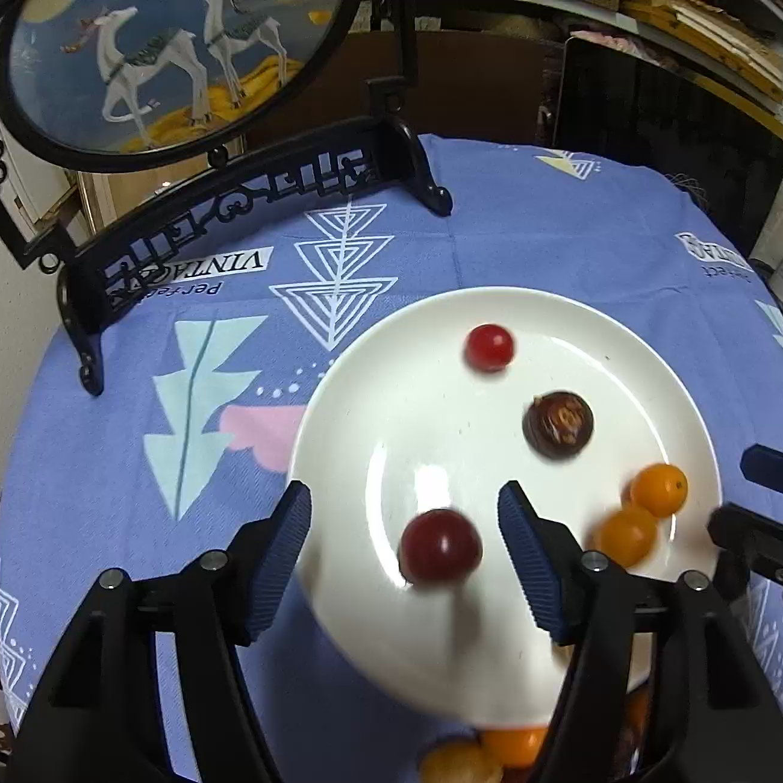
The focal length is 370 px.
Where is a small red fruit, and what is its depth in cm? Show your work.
Pixel: (490, 347)
Opposite edges: (464, 349), (514, 349)
Size in the image = 514 − 464 = 50 px
Actual size ≈ 3.1 cm
Depth = focal length × actual size / size in the image = 370 × 3.1 / 50 = 22.9 cm
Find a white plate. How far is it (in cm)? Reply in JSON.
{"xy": [349, 434], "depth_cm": 20.0}
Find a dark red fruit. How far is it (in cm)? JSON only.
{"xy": [440, 545], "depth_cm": 15.0}
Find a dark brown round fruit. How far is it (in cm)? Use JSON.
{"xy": [558, 425], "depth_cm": 19.1}
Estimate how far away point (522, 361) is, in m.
0.23
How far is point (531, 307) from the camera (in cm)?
23.2
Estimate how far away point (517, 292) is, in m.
0.23
